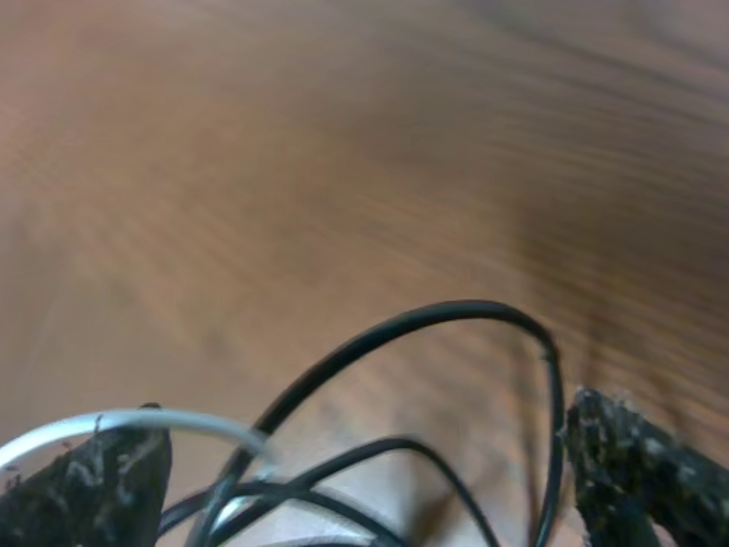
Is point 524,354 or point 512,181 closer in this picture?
point 524,354

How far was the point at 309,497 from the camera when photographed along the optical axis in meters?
0.227

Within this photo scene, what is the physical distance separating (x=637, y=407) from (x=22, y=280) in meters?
0.391

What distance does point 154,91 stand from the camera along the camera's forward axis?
13.94 inches

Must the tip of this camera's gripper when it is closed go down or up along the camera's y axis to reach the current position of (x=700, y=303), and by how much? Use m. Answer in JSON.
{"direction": "up", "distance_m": 0.023}

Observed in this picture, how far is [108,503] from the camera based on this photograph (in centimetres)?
7.4

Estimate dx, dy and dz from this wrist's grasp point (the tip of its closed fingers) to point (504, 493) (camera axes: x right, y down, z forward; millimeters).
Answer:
(58, 53, 102)

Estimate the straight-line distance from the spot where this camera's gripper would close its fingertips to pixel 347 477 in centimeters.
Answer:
14.0

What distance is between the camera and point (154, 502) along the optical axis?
0.082 metres

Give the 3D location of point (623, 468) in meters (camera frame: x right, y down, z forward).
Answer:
(0.043, 0.032, 0.081)

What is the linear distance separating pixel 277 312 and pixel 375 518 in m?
0.111

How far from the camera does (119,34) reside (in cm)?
39.2

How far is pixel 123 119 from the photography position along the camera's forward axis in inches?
14.10

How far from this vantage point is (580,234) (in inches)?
8.44

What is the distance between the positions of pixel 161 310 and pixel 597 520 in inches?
10.36

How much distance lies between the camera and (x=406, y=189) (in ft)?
0.831

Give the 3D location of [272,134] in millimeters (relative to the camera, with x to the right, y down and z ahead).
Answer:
(-56, -84, 298)

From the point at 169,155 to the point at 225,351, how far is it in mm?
147

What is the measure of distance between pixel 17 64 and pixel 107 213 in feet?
0.764

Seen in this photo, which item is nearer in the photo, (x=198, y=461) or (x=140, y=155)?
(x=198, y=461)

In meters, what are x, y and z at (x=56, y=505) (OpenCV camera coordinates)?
(-0.046, 0.035, 0.072)

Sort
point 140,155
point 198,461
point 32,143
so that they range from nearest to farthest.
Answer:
point 198,461
point 140,155
point 32,143

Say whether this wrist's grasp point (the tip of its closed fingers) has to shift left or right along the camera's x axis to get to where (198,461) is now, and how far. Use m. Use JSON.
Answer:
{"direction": "left", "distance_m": 0.084}

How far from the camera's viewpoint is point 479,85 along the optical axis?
254 mm

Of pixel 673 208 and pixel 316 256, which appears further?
pixel 316 256

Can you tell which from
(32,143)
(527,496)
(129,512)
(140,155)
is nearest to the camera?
(129,512)

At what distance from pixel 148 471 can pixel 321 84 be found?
0.260 m
